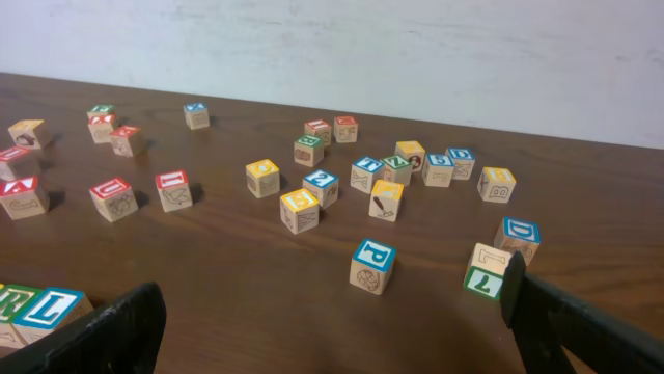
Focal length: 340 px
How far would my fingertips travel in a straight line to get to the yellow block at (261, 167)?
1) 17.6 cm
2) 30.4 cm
2) 30.4 cm
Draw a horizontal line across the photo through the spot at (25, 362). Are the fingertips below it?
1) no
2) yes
1) no
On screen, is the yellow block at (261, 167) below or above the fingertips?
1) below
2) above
2) above
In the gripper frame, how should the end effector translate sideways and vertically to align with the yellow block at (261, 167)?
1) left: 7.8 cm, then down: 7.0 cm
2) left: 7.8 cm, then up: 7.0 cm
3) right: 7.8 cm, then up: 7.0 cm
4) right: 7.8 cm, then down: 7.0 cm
1) left: 7.8 cm, then down: 7.0 cm
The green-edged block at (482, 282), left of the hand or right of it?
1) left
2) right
2) right
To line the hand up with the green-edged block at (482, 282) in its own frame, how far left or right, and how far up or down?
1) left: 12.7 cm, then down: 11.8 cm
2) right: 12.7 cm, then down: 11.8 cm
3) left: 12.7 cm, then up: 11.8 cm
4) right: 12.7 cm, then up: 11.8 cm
2) right: 12.7 cm, then down: 11.8 cm
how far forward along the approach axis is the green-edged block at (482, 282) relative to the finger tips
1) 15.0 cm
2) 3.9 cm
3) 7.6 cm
1) 15.0 cm
